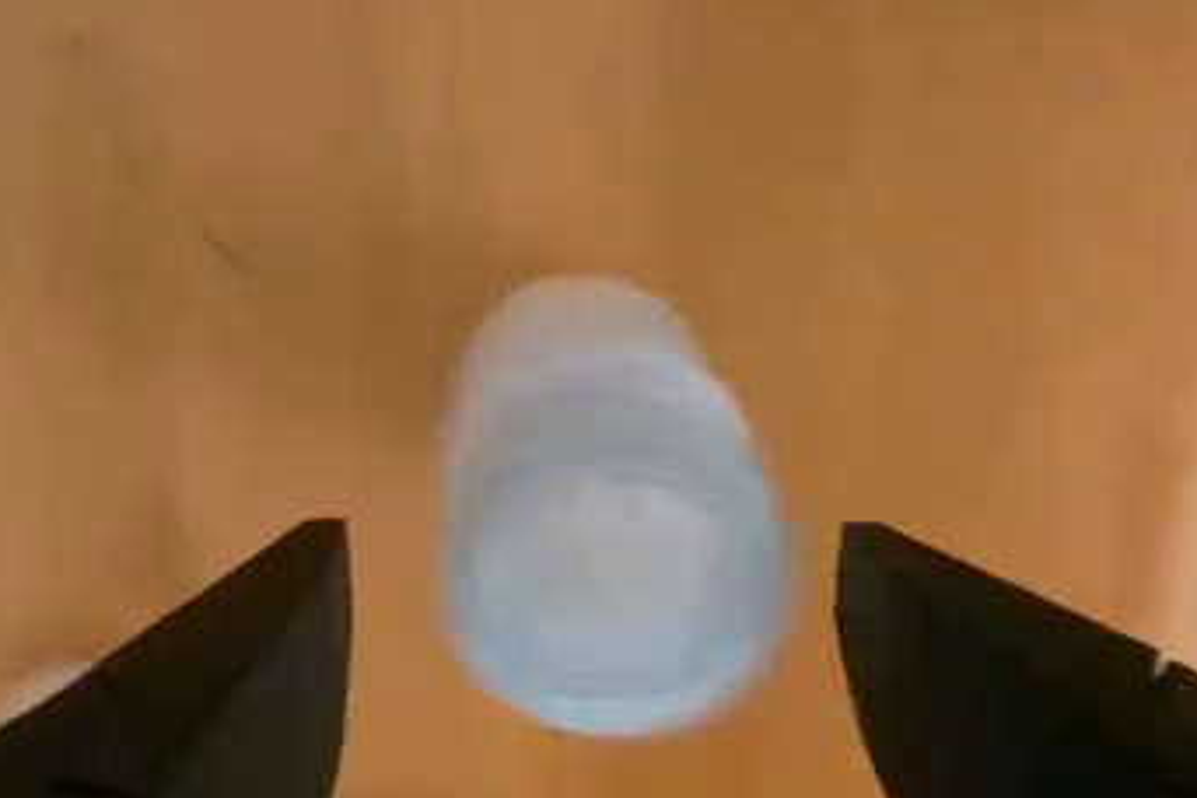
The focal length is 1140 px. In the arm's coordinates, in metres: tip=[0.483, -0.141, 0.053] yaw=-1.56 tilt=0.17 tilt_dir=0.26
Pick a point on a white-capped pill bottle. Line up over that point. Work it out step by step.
White-capped pill bottle: at (610, 509)
Spot straight below the gripper: (608, 564)
Offset right in the picture ≈ 0.000 m
Offset up in the picture ≈ 0.007 m
Picture right, in the arm's axes = (cos(yaw), sin(yaw)) = (cos(-1.56), sin(-1.56)) = (0.011, -1.000)
Picture up, in the arm's axes = (-sin(yaw), cos(yaw)) = (1.000, 0.011)
Move = offset right * picture right + offset up * picture up = 0.000 * (0.011, -1.000) + 0.007 * (1.000, 0.011) = (0.007, 0.000) m
New position = tip + move = (0.483, -0.141) + (0.007, 0.000) = (0.490, -0.141) m
Length of the move = sqrt(0.007^2 + 0.000^2) = 0.007 m
Lined up before the move (within 0.02 m)? 0.007 < 0.02, so yes
